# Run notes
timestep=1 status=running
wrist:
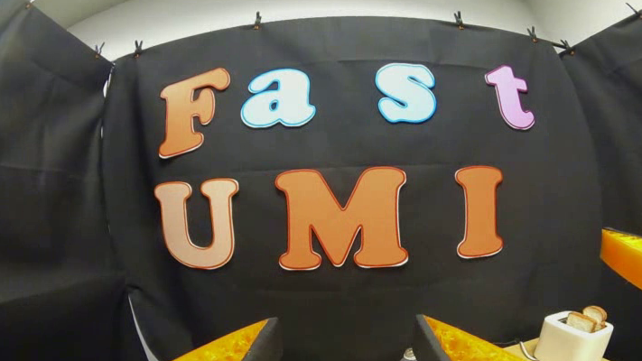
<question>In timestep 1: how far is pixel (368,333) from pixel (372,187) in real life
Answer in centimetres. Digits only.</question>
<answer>47.7</answer>
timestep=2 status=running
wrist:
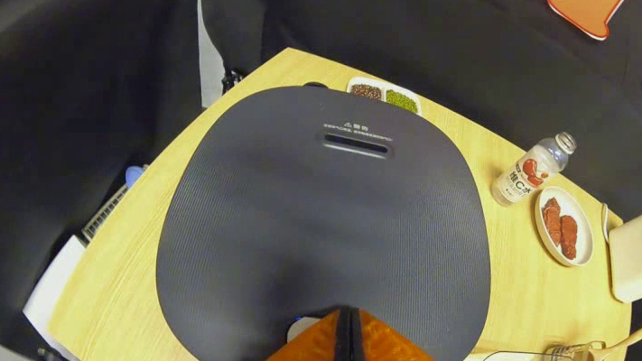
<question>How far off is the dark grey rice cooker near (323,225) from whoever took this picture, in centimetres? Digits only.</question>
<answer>17.2</answer>
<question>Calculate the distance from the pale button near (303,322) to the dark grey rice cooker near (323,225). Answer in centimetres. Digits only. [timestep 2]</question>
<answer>6.6</answer>
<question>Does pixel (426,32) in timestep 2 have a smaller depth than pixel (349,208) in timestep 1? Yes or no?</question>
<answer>Yes.</answer>
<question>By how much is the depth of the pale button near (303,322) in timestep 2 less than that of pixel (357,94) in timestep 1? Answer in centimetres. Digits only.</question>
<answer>67.6</answer>
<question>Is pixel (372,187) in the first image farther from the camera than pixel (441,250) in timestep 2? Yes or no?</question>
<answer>Yes.</answer>
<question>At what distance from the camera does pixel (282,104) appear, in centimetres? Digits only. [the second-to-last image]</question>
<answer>83.3</answer>
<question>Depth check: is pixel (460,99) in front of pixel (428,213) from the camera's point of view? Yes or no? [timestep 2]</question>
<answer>No.</answer>
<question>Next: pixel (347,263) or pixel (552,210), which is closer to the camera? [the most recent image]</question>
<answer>pixel (347,263)</answer>
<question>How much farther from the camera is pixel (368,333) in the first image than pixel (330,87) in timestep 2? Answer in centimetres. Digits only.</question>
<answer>14.0</answer>
